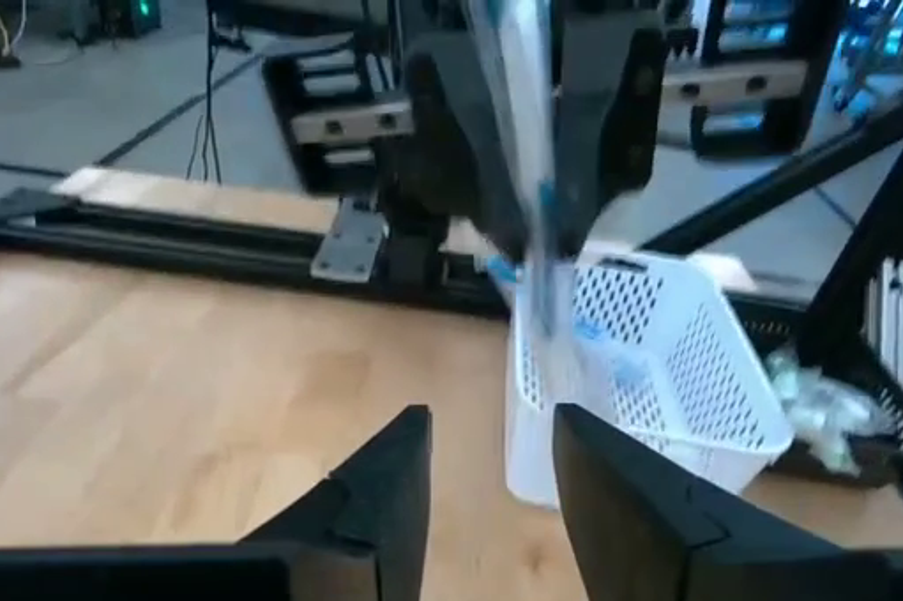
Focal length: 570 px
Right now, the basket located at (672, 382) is 36.9 cm from the gripper tips.
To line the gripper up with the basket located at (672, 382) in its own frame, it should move 16.9 cm to the right and 13.5 cm down.
